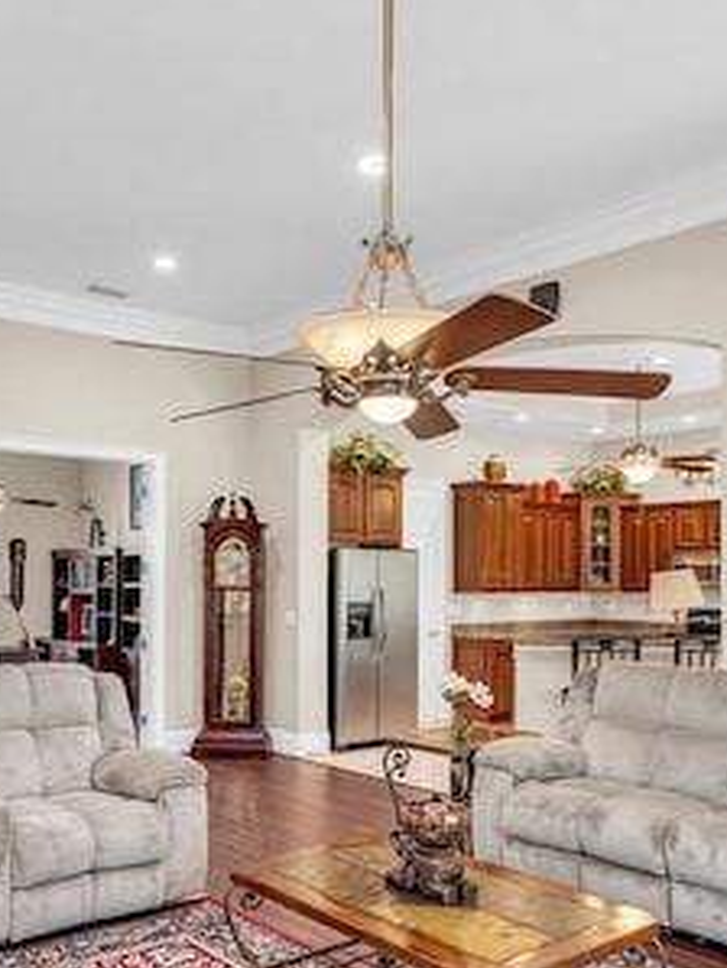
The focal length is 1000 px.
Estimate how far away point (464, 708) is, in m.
4.06
